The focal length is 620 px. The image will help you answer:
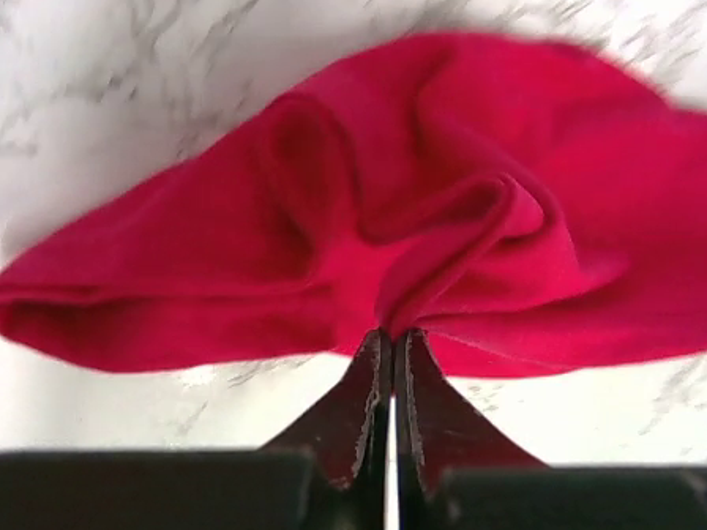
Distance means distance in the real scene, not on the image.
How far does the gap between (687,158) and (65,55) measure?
241mm

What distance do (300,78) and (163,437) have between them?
13.9 cm

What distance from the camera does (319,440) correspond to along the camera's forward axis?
0.081m

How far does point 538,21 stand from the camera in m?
0.225

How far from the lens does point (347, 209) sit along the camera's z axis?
0.643ft

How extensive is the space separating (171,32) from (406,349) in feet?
0.386

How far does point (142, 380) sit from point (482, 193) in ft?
0.436

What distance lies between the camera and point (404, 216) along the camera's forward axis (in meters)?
0.198

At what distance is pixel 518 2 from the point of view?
21.8cm

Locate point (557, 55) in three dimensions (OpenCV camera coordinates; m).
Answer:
(0.077, -0.079, 0.227)

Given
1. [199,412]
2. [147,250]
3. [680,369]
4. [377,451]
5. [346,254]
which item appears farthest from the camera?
[680,369]

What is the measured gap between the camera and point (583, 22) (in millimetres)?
233

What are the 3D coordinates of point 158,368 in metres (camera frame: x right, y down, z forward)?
(-0.059, 0.032, 0.194)

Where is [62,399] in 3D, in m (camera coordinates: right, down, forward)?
(-0.096, 0.045, 0.211)

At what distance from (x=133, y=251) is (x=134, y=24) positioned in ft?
0.206

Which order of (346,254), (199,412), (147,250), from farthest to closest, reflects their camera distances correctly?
1. (199,412)
2. (346,254)
3. (147,250)

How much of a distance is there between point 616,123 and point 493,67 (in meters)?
0.062

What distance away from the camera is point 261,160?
0.623 ft

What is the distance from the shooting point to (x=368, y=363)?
11.4 centimetres

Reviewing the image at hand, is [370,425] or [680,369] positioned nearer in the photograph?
[370,425]

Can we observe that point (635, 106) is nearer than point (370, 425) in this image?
No

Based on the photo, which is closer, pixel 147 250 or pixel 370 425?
pixel 370 425

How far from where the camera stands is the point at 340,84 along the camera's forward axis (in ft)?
0.643
